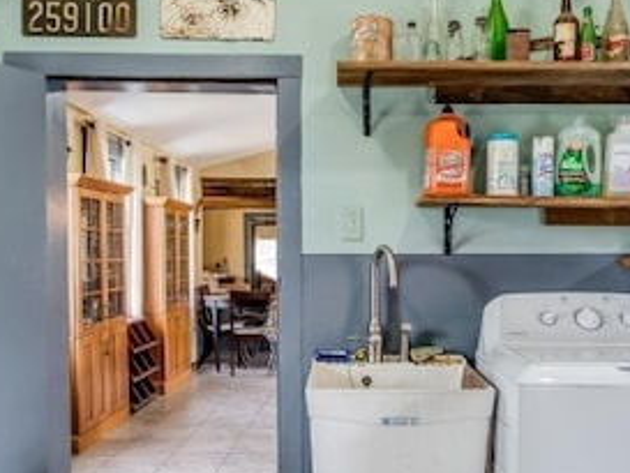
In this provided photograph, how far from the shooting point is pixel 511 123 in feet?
8.02

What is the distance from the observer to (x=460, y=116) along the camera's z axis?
2387 mm

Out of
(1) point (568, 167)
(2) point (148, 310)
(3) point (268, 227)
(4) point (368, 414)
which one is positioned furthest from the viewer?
(3) point (268, 227)

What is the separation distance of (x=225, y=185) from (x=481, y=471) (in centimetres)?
819

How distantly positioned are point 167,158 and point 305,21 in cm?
542

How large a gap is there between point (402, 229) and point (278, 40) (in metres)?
0.76

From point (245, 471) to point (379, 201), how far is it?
2161 millimetres

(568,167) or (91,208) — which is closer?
(568,167)

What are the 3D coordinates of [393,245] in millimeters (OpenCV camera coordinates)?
(269, 32, 2465)

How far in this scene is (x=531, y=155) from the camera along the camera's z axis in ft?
7.74

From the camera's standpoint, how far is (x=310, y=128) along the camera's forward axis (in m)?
2.49

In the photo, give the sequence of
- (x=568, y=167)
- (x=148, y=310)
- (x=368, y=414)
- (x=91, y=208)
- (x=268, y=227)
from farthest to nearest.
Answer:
(x=268, y=227)
(x=148, y=310)
(x=91, y=208)
(x=568, y=167)
(x=368, y=414)

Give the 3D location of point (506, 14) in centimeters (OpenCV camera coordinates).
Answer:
(64, -74, 244)

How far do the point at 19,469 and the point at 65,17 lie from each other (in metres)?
1.47

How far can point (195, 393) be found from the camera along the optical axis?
255 inches

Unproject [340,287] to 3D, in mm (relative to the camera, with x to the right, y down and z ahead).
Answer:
(91, 172, 2474)

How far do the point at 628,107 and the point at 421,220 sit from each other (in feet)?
2.61

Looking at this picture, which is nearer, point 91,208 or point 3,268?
point 3,268

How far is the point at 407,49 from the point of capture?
2372 mm

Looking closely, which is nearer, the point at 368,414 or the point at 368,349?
the point at 368,414

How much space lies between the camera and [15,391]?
2388 mm

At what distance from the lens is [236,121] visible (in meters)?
6.97

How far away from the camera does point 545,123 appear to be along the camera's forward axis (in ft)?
8.00
